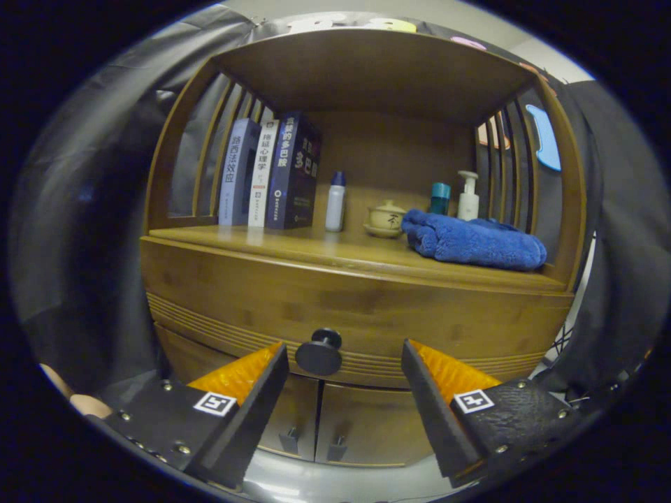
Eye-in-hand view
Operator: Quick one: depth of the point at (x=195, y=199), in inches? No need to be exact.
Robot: 13 inches
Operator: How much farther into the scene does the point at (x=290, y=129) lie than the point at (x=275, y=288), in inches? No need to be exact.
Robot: 7 inches
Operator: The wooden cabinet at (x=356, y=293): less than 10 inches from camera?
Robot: yes
